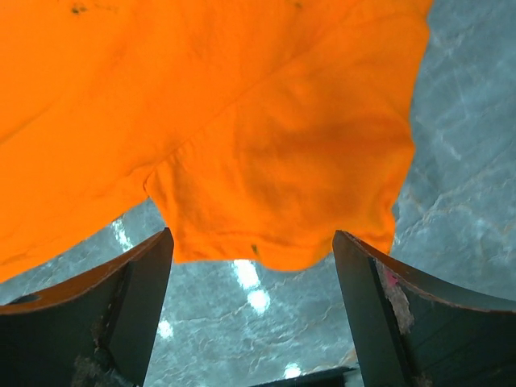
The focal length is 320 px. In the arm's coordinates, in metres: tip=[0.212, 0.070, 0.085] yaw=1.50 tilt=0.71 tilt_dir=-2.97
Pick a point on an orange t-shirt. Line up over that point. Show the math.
Orange t-shirt: at (255, 116)
Going straight down, the gripper lands at: (273, 206)
Error right in the picture ~ -0.013 m
Error up in the picture ~ 0.060 m
Picture right, in the arm's axes = (cos(yaw), sin(yaw)) = (cos(1.50), sin(1.50)) = (0.071, 0.997)
Picture up, in the arm's axes = (-sin(yaw), cos(yaw)) = (-0.997, 0.071)
Move = error right * picture right + error up * picture up = -0.013 * (0.071, 0.997) + 0.060 * (-0.997, 0.071) = (-0.061, -0.009) m
New position = tip + move = (0.212, 0.070) + (-0.061, -0.009) = (0.151, 0.061) m
Length of the move = sqrt((-0.061)**2 + (-0.009)**2) = 0.062 m
Lined up to begin with (within 0.02 m)? 0.062 >= 0.02, so no
